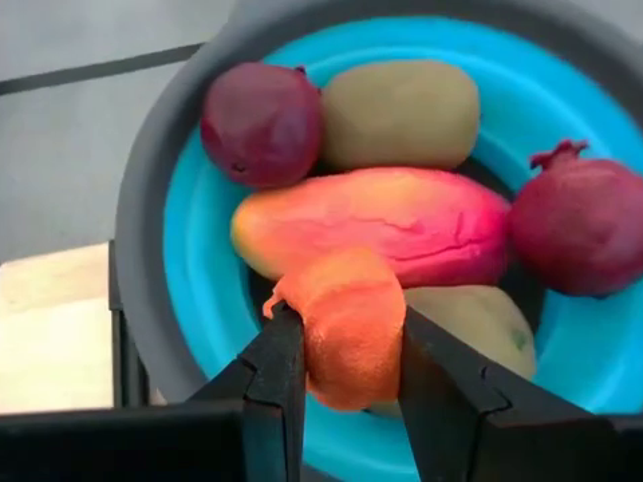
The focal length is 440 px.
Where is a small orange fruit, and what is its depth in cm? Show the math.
Position in the image: (344, 335)
Edge pixels: (310, 261), (391, 400)
Apparent size = √((391 - 310)² + (400 - 261)²) = 161 px
Actual size ≈ 3.6 cm
Depth = focal length × actual size / apparent size = 440 × 3.6 / 161 = 9.8 cm
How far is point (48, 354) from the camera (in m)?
0.35
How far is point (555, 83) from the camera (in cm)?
17.3
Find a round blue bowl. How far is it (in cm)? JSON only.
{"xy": [186, 202], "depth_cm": 16.4}
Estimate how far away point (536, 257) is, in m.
0.15
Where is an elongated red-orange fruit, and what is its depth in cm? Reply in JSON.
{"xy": [374, 225], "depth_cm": 16.2}
